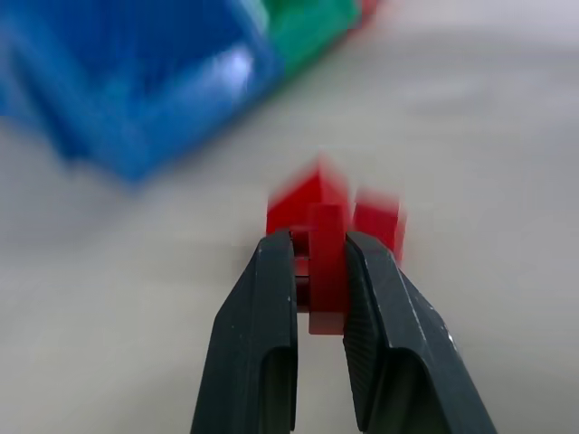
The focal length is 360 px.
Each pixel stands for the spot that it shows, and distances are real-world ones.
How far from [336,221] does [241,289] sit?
3.0 centimetres

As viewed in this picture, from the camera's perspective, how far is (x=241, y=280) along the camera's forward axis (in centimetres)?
7.2

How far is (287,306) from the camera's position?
0.211ft

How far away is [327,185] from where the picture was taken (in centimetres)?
14.4

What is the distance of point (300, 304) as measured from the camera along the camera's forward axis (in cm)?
8.0

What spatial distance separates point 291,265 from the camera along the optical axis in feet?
0.241

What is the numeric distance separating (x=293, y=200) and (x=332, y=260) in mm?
66

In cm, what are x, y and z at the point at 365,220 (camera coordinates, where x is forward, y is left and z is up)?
(14.4, -3.2, 0.0)

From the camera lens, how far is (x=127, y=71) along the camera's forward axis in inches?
10.16

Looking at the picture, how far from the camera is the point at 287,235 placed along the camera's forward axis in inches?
3.30

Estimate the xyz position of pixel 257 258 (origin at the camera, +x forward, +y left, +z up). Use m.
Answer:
(0.075, 0.006, -0.008)

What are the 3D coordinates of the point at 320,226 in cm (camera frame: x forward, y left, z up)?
(8.7, -0.8, -0.2)

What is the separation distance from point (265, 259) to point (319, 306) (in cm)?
1.5

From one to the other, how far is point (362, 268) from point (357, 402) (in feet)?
0.088

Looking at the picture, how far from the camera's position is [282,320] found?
0.062 meters

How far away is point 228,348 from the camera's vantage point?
2.38 inches
